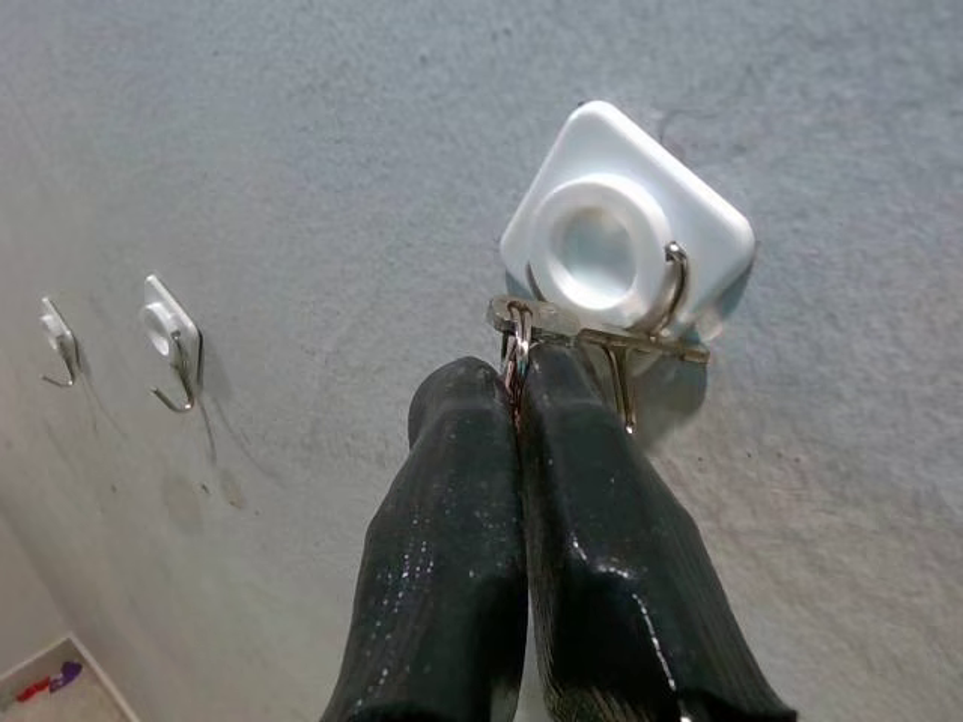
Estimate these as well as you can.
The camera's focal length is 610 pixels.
Query: Could you tell me whether the white square adhesive hook @ [617, 233] would fit into a gap 0.07m wide?
Result: yes
